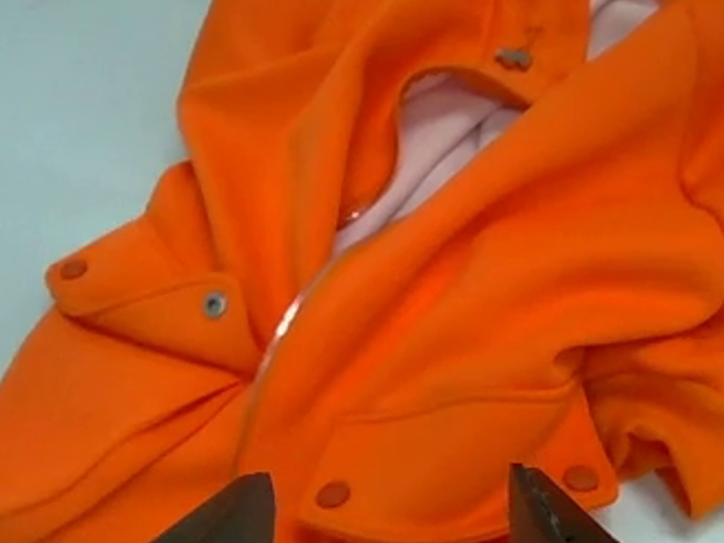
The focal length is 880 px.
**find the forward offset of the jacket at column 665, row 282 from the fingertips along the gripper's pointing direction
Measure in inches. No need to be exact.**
8 inches

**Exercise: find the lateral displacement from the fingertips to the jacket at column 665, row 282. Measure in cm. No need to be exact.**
Right by 12 centimetres

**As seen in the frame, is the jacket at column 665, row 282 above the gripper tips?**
Yes

